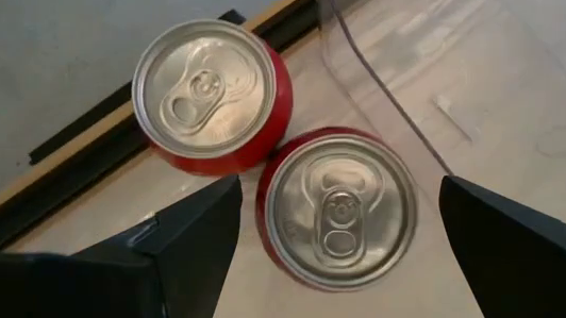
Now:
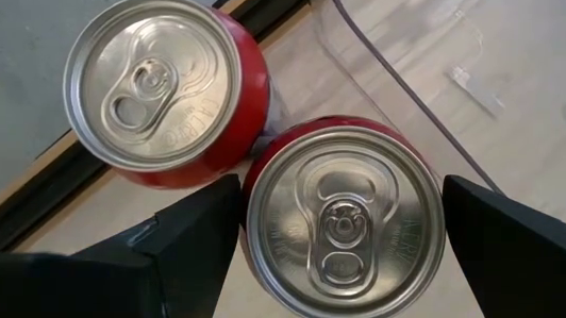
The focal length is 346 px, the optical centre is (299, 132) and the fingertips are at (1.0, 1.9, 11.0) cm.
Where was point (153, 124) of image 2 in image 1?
[202, 122]
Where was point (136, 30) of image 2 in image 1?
[193, 47]
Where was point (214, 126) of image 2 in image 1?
[250, 126]
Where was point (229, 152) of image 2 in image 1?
[257, 149]
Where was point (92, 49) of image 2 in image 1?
[155, 58]
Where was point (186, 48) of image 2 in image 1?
[233, 64]
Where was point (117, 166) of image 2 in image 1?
[170, 151]
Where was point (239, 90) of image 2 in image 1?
[274, 100]
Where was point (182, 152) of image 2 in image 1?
[223, 145]
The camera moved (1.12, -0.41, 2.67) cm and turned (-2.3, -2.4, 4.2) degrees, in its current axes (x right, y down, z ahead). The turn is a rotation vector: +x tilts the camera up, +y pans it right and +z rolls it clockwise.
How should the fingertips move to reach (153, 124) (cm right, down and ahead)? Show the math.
In image 1: (202, 122)
Lens distortion: small
Corrected for the turn = (202, 122) rotated by (2.3, 2.4, -4.2) degrees = (216, 115)
Shift in x = 216 − 153 = 63 px
Pixels from centre = 216 − 299 = -83 px
Depth = (focal length × move right − pixels from centre × move ahead) / shift = (346 × 1.12 − (-83) × 2.67) / 63 = (387.52 − (-221.61)) / 63 = 609.13 / 63 = 9.7 cm
Right of the camera = (x − centre x) × depth / focal length = (153 − 299) × 9.7 / 346 = -4.1 cm
Down from the camera = (y − centre y) × depth / focal length = (124 − 132) × 9.7 / 346 = -0.2 cm
From the fingertips = (right, down, depth) − fingertips = (-4.1, -0.2, 9.7) − (1.0, 1.9, 11.0) = (-5.1, -2.1, -1.3) cm
Is that point where the fingertips would close? no
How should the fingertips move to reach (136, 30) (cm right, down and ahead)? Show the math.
In image 1: (193, 47)
Lens distortion: small
Corrected for the turn = (193, 47) rotated by (2.3, 2.4, -4.2) degrees = (201, 41)
Shift in x = 201 − 136 = 65 px
Pixels from centre = 201 − 299 = -98 px
Depth = (focal length × move right − pixels from centre × move ahead) / shift = (346 × 1.12 − (-98) × 2.67) / 65 = (387.52 − (-261.66)) / 65 = 649.18 / 65 = 10.0 cm
Right of the camera = (x − centre x) × depth / focal length = (136 − 299) × 10.0 / 346 = -4.7 cm
Down from the camera = (y − centre y) × depth / focal length = (30 − 132) × 10.0 / 346 = -2.9 cm
From the fingertips = (right, down, depth) − fingertips = (-4.7, -2.9, 10.0) − (1.0, 1.9, 11.0) = (-5.7, -4.8, -1.0) cm
Is that point where the fingertips would close? no
